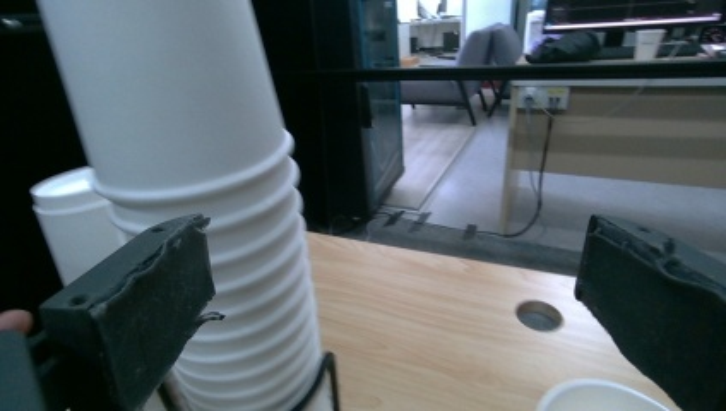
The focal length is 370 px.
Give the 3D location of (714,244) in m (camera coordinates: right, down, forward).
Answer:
(1.469, 0.162, 1.539)

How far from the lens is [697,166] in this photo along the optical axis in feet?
4.290

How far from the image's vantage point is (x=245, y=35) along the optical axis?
144 mm

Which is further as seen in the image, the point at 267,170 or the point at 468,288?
the point at 468,288

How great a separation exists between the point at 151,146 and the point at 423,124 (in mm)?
3452

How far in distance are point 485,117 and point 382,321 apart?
333.7 centimetres

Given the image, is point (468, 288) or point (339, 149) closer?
point (468, 288)

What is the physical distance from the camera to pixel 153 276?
0.197 ft

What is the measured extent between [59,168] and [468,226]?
1584 millimetres

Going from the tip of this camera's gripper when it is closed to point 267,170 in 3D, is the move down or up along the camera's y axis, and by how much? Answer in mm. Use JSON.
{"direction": "up", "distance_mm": 21}

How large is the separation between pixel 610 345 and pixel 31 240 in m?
1.235

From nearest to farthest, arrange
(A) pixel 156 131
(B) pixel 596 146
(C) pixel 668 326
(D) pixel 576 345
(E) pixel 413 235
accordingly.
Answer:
(C) pixel 668 326 → (A) pixel 156 131 → (D) pixel 576 345 → (B) pixel 596 146 → (E) pixel 413 235

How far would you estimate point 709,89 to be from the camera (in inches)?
47.20

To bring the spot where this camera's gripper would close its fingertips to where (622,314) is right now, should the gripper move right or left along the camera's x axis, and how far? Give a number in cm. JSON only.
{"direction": "right", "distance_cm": 4.5}

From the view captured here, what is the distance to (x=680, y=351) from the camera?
0.065 metres

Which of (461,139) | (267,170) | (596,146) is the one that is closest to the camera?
(267,170)

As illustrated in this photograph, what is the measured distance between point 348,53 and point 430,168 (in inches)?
49.64

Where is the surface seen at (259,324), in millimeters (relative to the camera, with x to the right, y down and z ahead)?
(-50, 58, 182)

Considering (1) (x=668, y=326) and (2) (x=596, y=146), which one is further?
(2) (x=596, y=146)

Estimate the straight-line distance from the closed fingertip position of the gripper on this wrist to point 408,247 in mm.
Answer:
1627

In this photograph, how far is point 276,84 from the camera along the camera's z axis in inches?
55.99

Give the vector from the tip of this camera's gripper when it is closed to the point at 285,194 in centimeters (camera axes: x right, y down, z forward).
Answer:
(-4.4, -1.1, 5.7)

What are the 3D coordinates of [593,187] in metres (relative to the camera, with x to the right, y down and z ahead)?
(1.293, -0.098, 2.068)

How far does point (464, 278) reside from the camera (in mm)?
495

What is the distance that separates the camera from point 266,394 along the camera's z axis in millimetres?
201

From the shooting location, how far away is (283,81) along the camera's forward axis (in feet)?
4.552

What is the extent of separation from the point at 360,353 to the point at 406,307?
0.286ft
